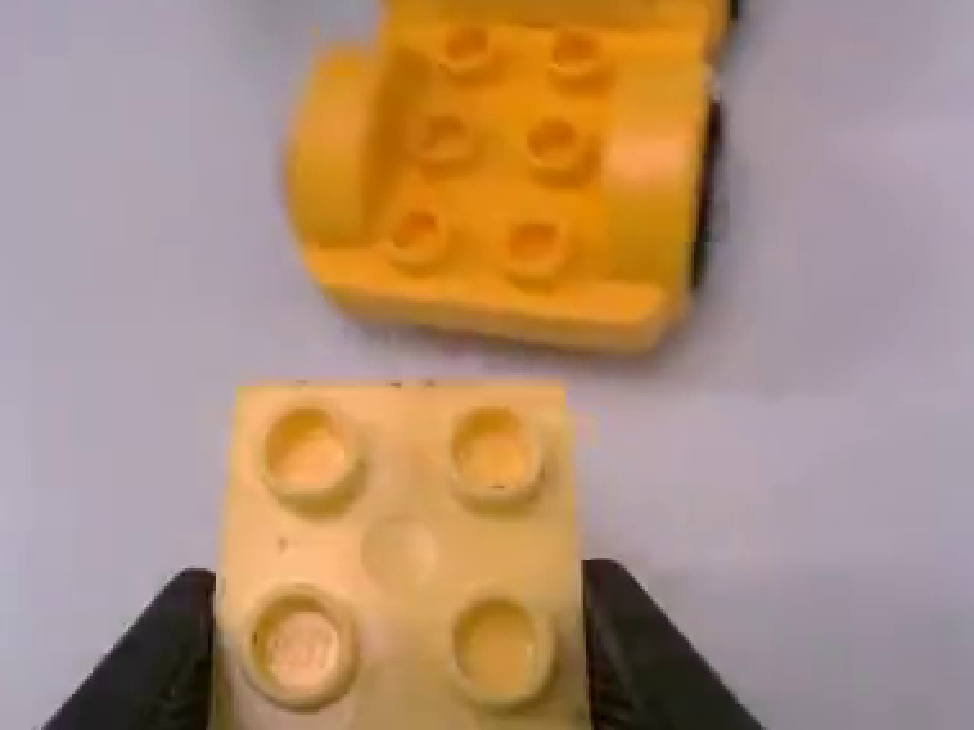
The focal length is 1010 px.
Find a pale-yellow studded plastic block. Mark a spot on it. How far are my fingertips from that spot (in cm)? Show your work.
Where the fingertips would meet: pixel (411, 623), depth ≈ 9.5 cm
Pale-yellow studded plastic block: pixel (397, 692), depth ≈ 8.0 cm
Forward = object depth - fingertip depth = 8.0 - 9.5 = -1.5 cm
Right of the fingertips ≈ -0.1 cm
Down from the fingertips ≈ 0.0 cm
Straight-line distance = √(forward² + right² + down²) = √((-1.5)² + (-0.1)² + 0.0²) = 1.5 cm
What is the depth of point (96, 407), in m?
0.156
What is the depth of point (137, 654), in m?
0.074
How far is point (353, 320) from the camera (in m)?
0.153
